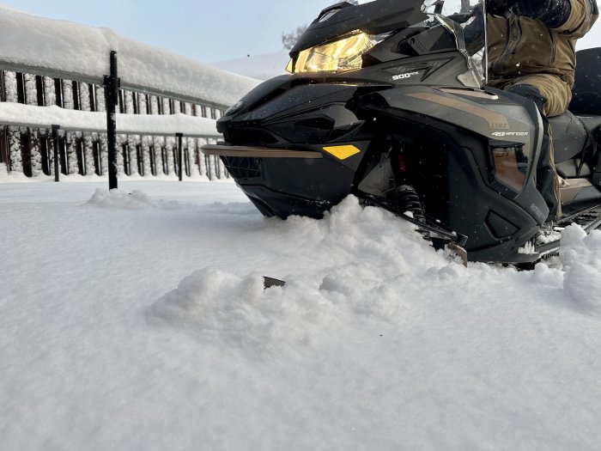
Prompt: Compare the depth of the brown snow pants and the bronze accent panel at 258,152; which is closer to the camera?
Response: It looks like the bronze accent panel is nearer.

